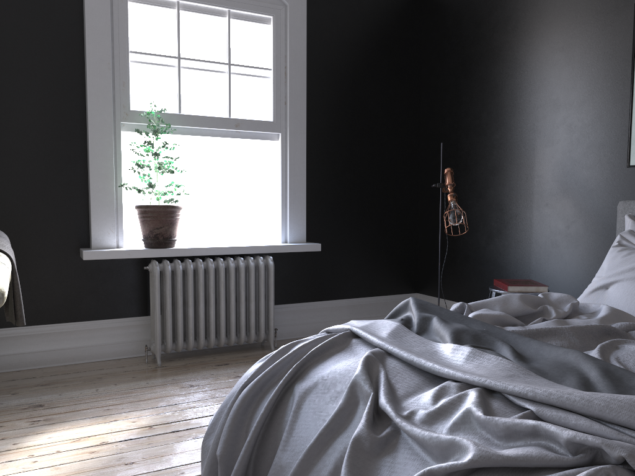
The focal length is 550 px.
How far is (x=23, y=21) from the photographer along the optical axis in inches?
159

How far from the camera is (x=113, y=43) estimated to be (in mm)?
4250

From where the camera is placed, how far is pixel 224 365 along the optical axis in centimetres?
433

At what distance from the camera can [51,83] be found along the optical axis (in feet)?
13.6

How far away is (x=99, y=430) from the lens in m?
3.06

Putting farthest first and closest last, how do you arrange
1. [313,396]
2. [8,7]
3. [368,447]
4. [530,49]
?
[530,49], [8,7], [313,396], [368,447]

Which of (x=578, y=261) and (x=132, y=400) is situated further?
(x=578, y=261)

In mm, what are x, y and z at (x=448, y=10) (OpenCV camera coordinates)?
(1262, -2304, 5316)

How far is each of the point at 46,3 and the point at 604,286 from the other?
14.1ft

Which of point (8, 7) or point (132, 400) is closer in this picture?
point (132, 400)

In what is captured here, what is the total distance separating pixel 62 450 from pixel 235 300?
2.11m

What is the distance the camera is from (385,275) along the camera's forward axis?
5680mm

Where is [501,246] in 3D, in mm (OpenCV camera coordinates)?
(1607, -18, 4804)

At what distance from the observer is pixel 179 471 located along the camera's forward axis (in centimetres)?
259

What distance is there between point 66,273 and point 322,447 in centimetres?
320

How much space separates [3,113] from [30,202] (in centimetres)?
67

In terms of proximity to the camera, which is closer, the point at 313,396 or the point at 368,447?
the point at 368,447

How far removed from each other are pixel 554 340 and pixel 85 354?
3.54 m

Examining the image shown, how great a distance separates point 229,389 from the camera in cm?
375

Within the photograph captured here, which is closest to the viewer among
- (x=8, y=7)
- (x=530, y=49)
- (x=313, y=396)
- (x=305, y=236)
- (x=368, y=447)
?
(x=368, y=447)

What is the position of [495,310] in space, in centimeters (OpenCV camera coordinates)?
(87, 30, 269)

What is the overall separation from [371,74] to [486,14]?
46.2 inches

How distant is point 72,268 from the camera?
14.2ft
